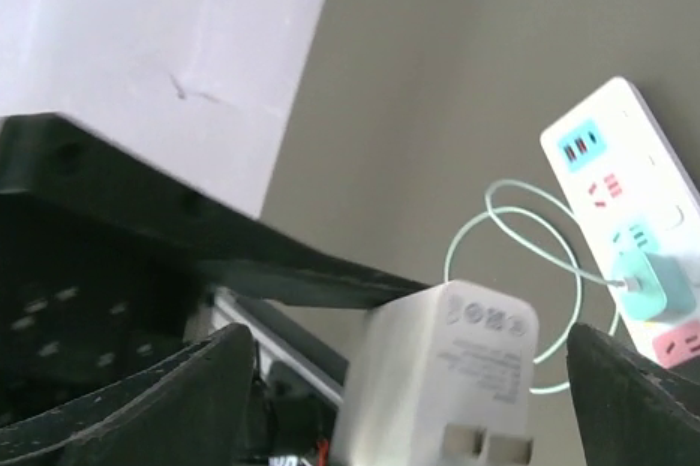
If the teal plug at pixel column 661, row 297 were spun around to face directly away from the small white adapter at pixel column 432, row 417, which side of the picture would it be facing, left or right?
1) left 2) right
2
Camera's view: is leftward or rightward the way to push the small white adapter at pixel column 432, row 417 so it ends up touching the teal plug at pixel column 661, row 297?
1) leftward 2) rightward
2
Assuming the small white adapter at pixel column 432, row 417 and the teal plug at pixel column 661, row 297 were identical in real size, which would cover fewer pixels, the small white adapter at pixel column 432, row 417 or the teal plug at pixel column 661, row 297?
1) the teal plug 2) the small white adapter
1
